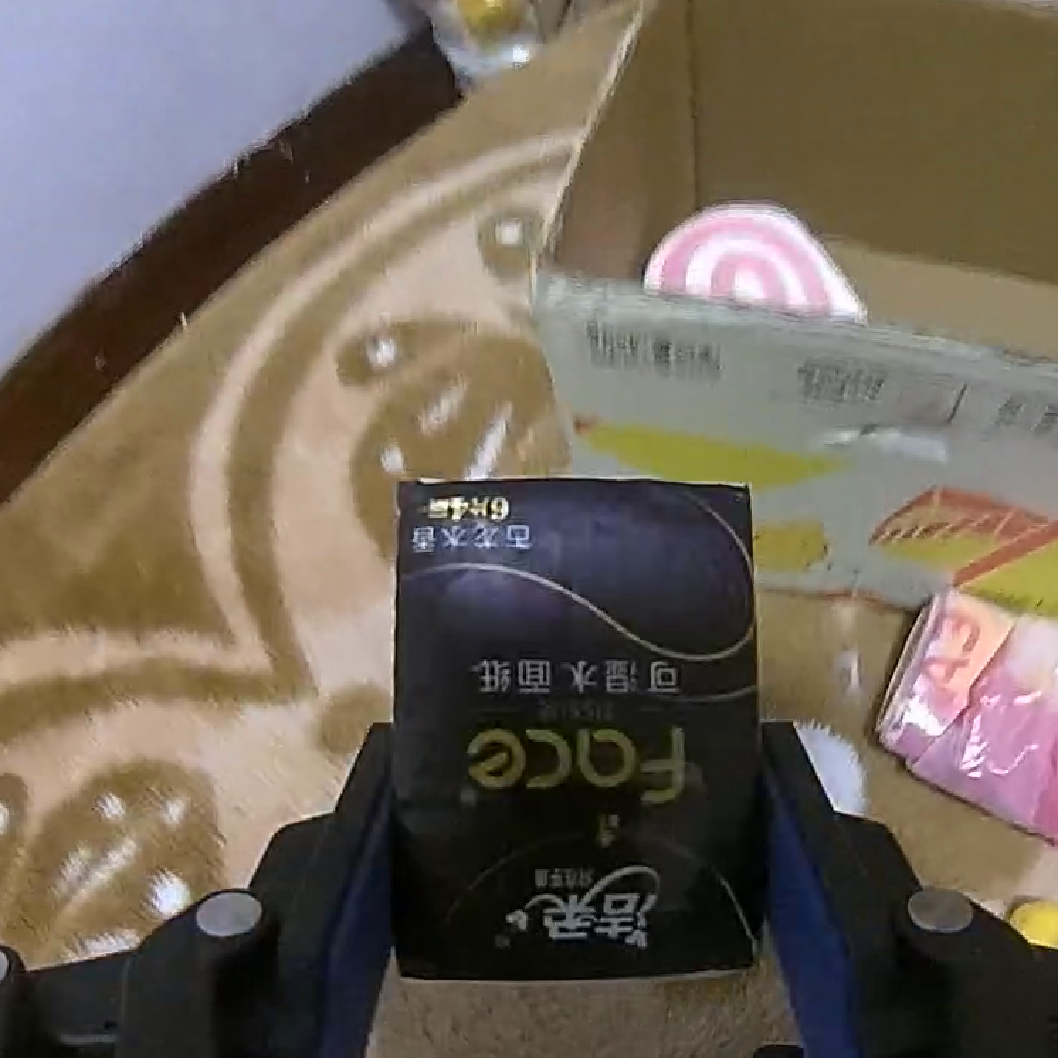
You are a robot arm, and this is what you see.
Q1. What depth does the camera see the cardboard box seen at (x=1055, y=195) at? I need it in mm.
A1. The cardboard box seen at (x=1055, y=195) sits about 247 millimeters away.

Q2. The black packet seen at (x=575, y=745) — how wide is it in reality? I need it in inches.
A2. Probably around 1.8 inches.

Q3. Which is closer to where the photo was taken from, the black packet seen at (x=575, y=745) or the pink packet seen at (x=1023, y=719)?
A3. The black packet is in front.

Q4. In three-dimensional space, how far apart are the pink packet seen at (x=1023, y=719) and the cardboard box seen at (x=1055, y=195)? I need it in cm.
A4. Somewhere around 17.7 centimeters.

